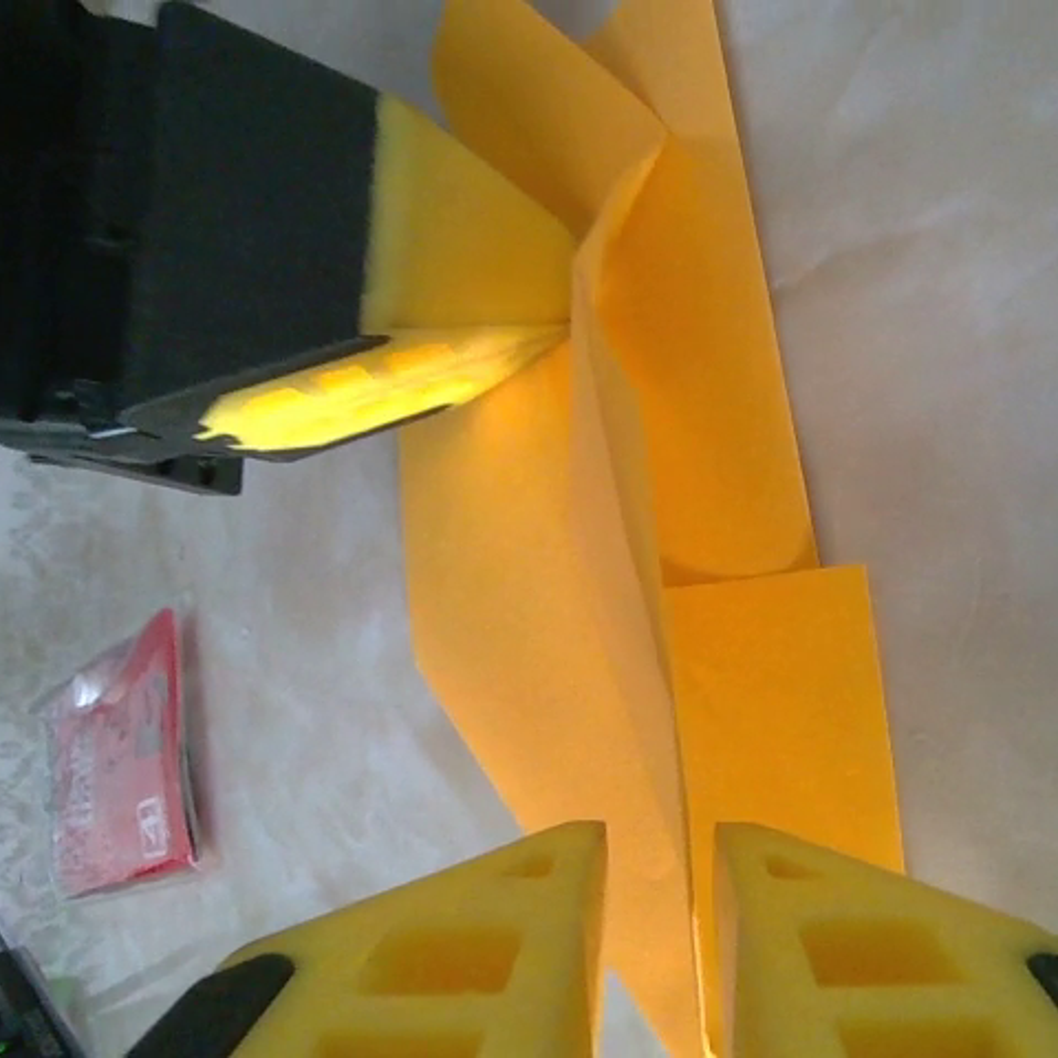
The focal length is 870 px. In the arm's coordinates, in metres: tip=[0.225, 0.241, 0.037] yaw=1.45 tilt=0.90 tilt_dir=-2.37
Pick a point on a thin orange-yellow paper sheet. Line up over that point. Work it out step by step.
Thin orange-yellow paper sheet: pixel (616, 571)
Going straight down, the gripper lands at: (806, 819)
Offset right in the picture ≈ -0.033 m
Offset up in the picture ≈ 0.032 m
Picture right, in the arm's axes = (cos(yaw), sin(yaw)) = (cos(1.45), sin(1.45)) = (0.121, 0.993)
Picture up, in the arm's axes = (-sin(yaw), cos(yaw)) = (-0.993, 0.121)
Move = offset right × picture right + offset up × picture up = -0.033 × (0.121, 0.993) + 0.032 × (-0.993, 0.121) = (-0.036, -0.029) m
New position = tip + move = (0.225, 0.241) + (-0.036, -0.029) = (0.189, 0.212) m
Distance to move = √((-0.036)² + (-0.029)²) = 0.046 m
Lined up before the move (within 0.02 m)? 0.046 ≥ 0.02, so no
